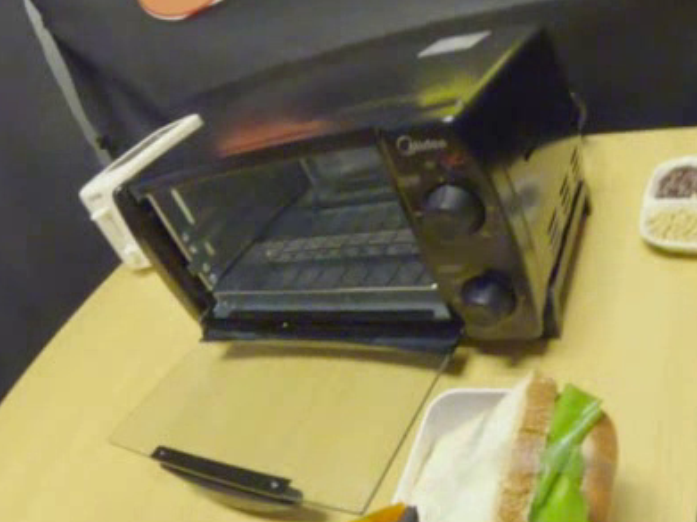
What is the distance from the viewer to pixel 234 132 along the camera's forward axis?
0.45 meters

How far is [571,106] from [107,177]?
25.95 inches

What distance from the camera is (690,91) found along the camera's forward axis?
576 millimetres

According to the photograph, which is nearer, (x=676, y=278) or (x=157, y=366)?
(x=676, y=278)

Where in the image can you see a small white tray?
(442, 448)

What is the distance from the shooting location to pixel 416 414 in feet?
1.25

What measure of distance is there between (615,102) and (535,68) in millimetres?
314

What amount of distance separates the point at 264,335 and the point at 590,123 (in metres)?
0.49

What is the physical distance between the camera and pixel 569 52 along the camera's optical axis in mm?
628

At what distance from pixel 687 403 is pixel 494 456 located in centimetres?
16.6

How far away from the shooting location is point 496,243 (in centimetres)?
33.2

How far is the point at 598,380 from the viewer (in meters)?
0.34

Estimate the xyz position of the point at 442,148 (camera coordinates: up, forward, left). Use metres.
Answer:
(0.068, 0.299, -0.048)

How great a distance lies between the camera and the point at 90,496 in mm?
477

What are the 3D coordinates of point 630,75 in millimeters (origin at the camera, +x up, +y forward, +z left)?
(265, 605, -324)

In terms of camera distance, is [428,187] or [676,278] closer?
[428,187]

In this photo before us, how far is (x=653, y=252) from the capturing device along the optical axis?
0.42 metres

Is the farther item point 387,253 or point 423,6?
point 423,6
